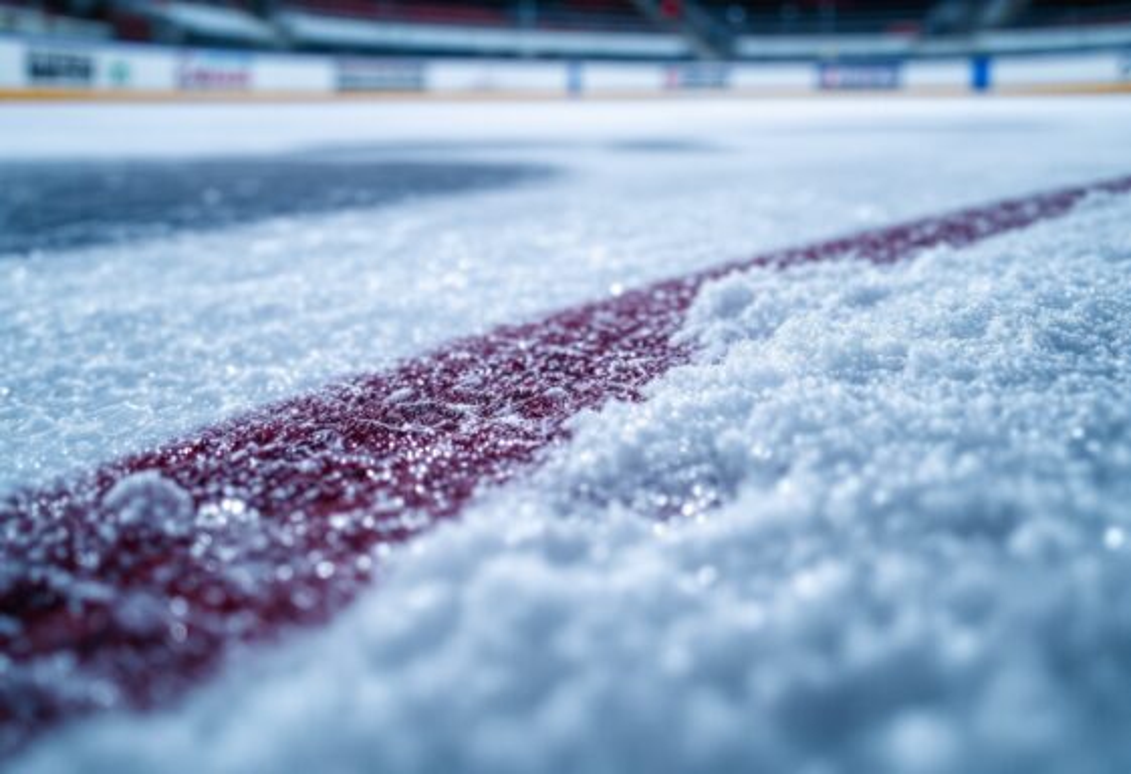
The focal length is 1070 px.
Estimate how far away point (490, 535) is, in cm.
12.9
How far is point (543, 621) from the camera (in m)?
0.115
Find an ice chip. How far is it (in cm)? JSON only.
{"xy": [150, 504], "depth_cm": 14.5}
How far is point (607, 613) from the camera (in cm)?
11.6
